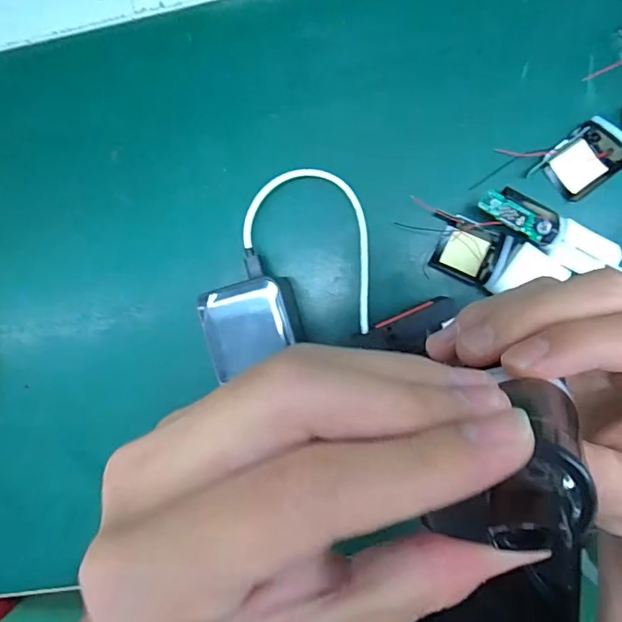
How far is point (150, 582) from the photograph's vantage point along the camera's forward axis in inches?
3.65

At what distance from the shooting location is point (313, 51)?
0.33 meters

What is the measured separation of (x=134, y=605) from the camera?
93 mm

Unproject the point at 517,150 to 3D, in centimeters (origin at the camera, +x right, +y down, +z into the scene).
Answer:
(13.5, -10.4, 31.4)

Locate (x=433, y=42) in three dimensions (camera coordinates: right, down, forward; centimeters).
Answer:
(8.1, -17.8, 31.9)

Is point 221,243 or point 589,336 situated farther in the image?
point 221,243

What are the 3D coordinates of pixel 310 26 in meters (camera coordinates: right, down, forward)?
(0.000, -0.191, 0.323)

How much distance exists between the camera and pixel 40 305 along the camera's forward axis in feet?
1.19

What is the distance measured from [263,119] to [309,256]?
9.9 cm

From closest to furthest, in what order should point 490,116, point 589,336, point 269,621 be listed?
point 269,621 → point 589,336 → point 490,116

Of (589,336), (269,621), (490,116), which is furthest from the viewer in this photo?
(490,116)

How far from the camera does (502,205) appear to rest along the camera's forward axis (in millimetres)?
286

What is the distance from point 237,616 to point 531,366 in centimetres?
9.8

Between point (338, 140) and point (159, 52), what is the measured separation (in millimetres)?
140

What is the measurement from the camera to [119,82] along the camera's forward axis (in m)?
0.34

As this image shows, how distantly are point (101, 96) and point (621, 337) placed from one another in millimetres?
350

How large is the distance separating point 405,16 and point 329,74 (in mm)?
61

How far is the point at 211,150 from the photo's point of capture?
1.096 ft

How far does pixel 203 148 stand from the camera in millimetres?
334

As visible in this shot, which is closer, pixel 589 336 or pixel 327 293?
pixel 589 336

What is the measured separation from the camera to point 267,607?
0.345 feet

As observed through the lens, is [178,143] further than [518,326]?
Yes

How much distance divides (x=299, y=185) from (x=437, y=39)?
5.26 inches
